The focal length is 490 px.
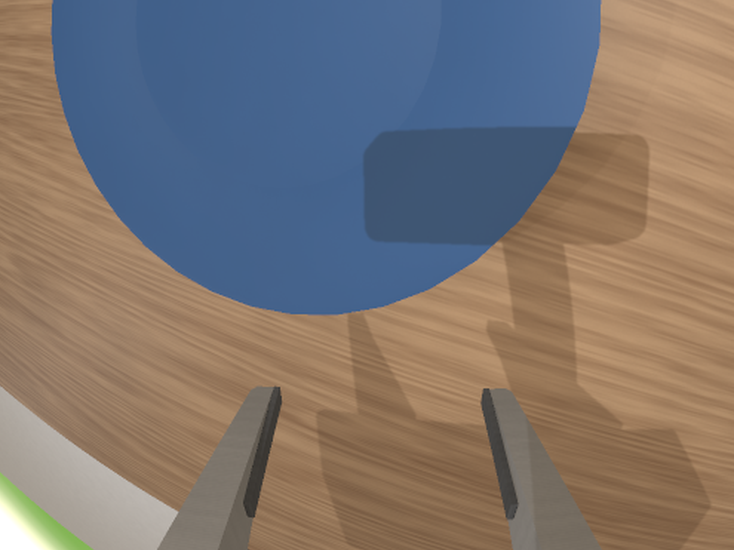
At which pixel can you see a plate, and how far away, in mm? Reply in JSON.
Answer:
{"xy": [323, 79], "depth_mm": 169}

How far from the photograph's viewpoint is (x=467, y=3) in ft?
0.451

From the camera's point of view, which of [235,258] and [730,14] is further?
[235,258]

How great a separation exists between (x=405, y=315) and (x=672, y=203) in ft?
0.377

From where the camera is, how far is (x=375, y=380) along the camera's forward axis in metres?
0.228

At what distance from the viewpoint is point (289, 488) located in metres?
0.298

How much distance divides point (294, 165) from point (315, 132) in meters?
0.017

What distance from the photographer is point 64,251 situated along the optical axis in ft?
0.914

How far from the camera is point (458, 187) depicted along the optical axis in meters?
0.161

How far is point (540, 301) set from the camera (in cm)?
18.2

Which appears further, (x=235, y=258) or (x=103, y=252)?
(x=103, y=252)

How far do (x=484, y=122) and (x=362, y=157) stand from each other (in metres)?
0.049

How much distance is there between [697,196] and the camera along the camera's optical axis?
0.143 meters

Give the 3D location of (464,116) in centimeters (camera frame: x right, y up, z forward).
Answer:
(3.2, 5.1, 15.2)

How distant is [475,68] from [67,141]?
0.224 metres

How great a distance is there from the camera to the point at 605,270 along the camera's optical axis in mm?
167

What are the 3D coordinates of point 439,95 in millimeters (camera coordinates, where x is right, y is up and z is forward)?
(24, 60, 155)
